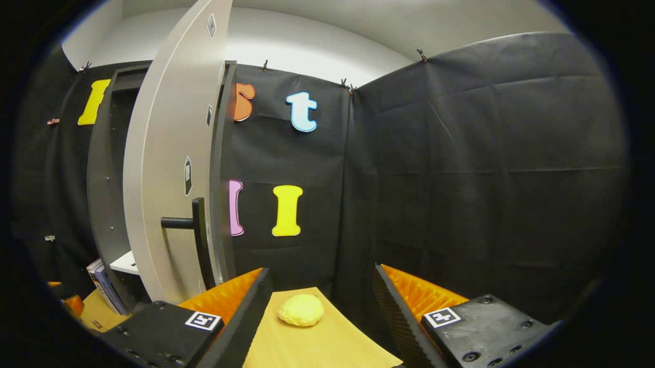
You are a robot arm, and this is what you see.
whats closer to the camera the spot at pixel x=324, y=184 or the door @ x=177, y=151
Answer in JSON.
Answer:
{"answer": "door @ x=177, y=151"}
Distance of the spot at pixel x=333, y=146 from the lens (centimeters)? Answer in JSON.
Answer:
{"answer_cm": 125.3}
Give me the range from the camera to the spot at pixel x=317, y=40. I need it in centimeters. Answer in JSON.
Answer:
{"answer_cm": 133.4}
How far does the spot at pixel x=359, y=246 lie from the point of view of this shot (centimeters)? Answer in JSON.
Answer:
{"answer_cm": 111.7}
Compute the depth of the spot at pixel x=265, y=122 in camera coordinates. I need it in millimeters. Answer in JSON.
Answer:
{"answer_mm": 1051}
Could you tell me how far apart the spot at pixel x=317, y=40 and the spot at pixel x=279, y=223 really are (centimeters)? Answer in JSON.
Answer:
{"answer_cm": 161.6}
